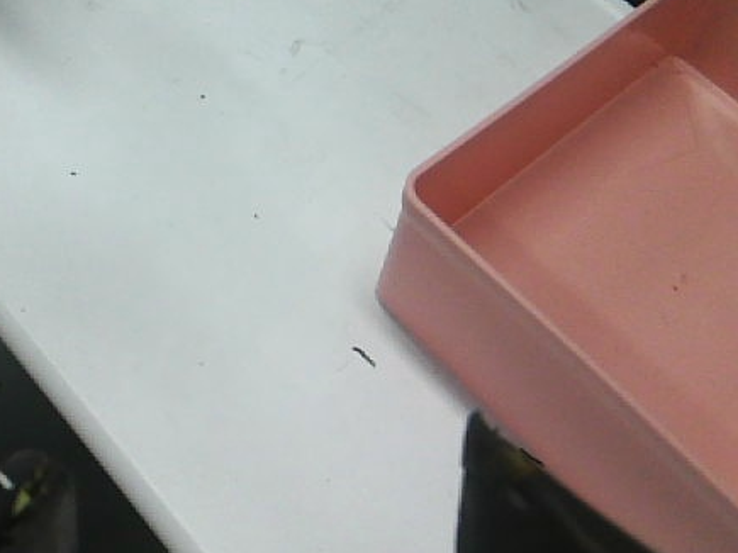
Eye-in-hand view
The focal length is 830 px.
Q: Would the hand remain short of the pink bin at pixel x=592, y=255 following a 200 millimetres forward move along its axis?
(1) No
(2) Yes
A: (2) Yes
Q: Sideways, where's the pink bin compared to the fingertips?
(1) right: 193 millimetres
(2) left: 193 millimetres
A: (1) right: 193 millimetres
